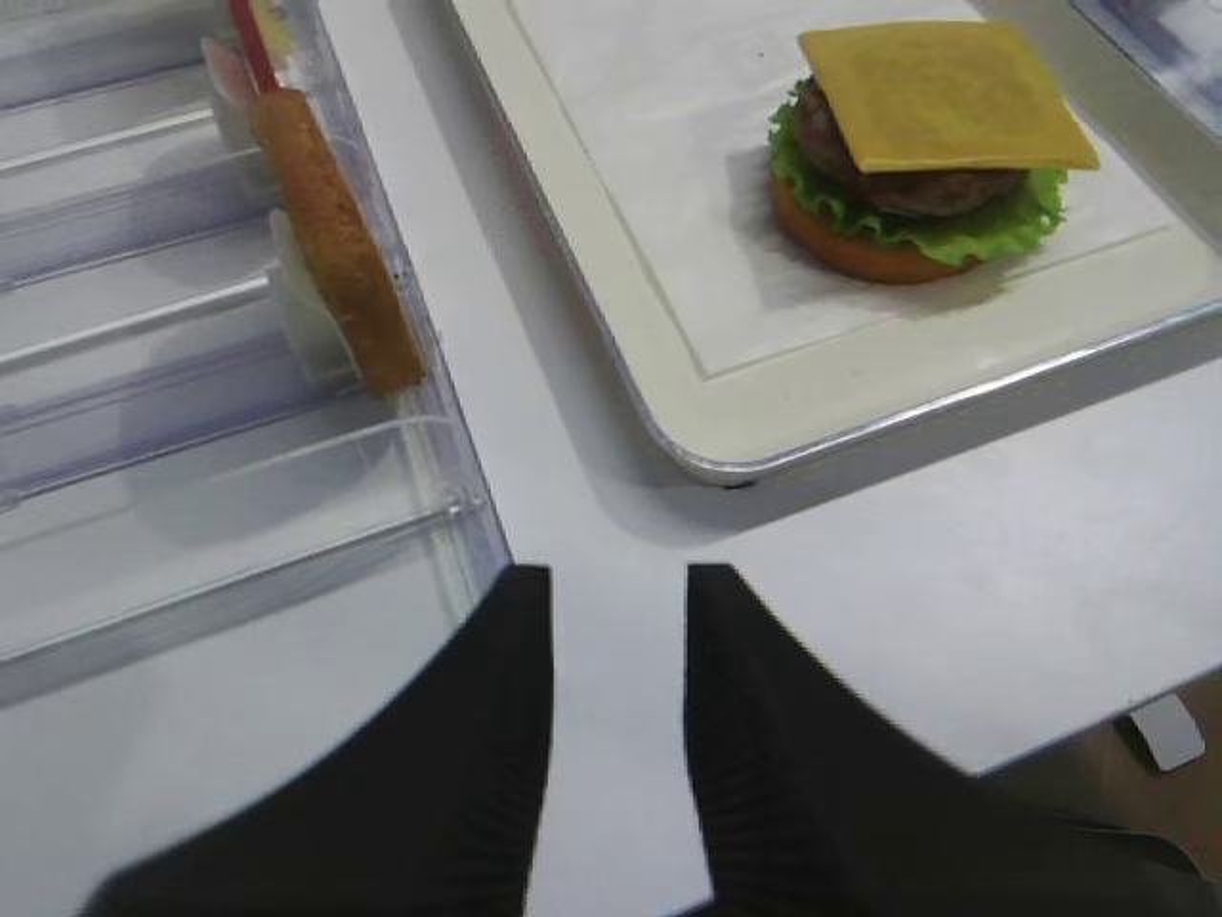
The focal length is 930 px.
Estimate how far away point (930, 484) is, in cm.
31.0
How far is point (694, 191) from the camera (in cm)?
38.2
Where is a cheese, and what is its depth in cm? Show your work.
Pixel: (946, 92)
Endpoints: (828, 98), (1065, 95)
Apparent size = sqrt((1065 - 828)^2 + (98 - 95)^2) = 237 px
Physical size: about 8.9 cm
Depth = focal length * physical size / apparent size = 930 * 8.9 / 237 = 34.9 cm
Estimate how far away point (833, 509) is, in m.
0.306
